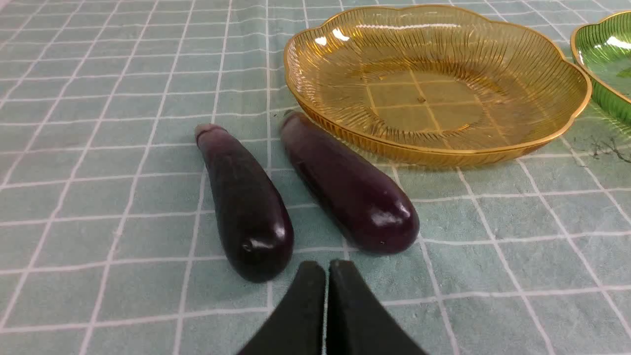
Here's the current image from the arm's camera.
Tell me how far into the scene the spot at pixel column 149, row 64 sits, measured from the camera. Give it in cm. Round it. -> 46
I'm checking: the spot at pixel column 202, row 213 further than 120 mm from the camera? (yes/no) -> yes
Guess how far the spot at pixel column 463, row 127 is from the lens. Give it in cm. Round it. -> 37
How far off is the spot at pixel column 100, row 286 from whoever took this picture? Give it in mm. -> 257
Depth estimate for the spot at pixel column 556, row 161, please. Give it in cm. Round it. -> 34
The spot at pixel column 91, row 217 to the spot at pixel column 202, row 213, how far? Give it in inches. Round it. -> 3
